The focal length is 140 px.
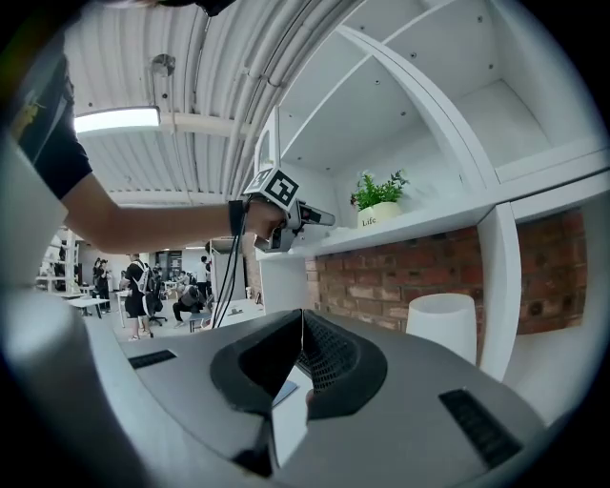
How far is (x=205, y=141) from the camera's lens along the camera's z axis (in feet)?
4.941

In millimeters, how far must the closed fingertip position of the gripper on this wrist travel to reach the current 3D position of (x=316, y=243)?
185

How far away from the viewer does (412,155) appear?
0.300 metres

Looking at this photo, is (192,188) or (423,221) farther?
(192,188)

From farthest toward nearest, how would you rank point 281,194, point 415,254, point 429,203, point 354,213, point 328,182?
point 328,182, point 354,213, point 415,254, point 429,203, point 281,194

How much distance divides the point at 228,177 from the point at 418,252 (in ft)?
7.443

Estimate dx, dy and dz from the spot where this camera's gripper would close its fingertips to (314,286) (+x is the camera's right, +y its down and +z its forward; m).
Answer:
(0.065, 0.210, 0.698)

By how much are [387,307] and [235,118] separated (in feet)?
5.630

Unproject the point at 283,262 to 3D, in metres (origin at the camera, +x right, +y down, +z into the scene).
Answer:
(-0.099, 0.104, 0.683)

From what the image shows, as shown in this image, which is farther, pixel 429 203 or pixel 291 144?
pixel 291 144

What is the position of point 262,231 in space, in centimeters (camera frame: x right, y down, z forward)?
(-7.9, -1.9, 26.7)

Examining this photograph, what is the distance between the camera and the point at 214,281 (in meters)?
2.201

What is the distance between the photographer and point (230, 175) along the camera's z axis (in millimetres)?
1825

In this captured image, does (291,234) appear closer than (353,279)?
Yes

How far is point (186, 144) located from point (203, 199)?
1511mm

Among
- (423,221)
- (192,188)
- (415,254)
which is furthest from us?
(192,188)

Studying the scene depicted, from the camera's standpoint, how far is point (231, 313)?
1.373 meters

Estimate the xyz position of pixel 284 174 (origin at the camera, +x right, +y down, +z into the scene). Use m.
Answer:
(-0.036, -0.122, 0.248)

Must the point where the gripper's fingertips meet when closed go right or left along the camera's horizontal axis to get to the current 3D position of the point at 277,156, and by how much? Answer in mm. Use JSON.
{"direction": "left", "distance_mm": 81}

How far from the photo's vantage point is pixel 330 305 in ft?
2.243

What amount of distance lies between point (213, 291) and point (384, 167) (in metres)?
2.854

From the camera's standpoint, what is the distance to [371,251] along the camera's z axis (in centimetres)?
49.7

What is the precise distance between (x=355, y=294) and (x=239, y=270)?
7.863ft

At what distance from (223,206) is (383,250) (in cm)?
48.1

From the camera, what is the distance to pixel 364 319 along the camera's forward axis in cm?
50.7

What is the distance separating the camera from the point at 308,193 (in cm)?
47.7

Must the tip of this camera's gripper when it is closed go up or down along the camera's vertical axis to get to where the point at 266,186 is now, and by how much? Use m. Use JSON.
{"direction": "up", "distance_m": 0.146}
